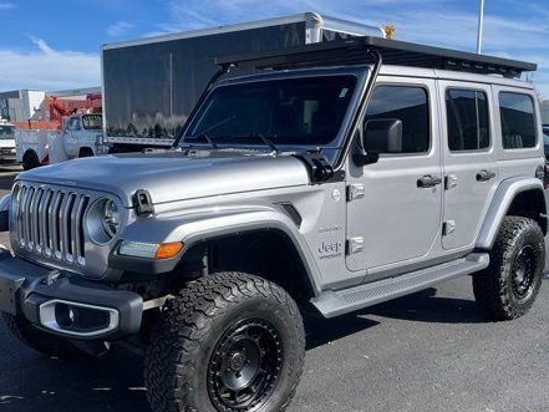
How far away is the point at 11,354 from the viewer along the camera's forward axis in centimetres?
491

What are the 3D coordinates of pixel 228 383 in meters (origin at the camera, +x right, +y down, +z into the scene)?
(-0.25, 0.95, 3.51)

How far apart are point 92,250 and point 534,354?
3.43m

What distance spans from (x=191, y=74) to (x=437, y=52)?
31.9 feet

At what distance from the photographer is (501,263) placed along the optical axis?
5491 mm

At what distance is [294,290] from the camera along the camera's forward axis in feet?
13.7

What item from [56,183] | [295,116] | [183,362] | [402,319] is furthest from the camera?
[402,319]

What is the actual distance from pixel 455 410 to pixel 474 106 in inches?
98.9

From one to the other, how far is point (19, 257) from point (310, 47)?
2328mm

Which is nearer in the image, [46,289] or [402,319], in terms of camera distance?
[46,289]

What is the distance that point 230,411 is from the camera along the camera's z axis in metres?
3.46

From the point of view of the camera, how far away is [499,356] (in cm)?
493

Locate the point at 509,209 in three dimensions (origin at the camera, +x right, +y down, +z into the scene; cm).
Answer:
(216, 4, 613)

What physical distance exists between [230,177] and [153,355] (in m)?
1.03

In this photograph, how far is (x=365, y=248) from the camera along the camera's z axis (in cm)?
432

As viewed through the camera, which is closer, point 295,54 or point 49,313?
point 49,313

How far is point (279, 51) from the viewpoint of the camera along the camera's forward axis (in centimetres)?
483

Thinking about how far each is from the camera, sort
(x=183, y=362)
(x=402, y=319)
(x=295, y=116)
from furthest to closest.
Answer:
(x=402, y=319) → (x=295, y=116) → (x=183, y=362)

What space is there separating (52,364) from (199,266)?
1777 mm

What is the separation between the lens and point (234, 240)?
3929 millimetres

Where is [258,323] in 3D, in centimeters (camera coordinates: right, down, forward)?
(-9, 62, 351)

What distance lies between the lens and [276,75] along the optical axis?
4805mm
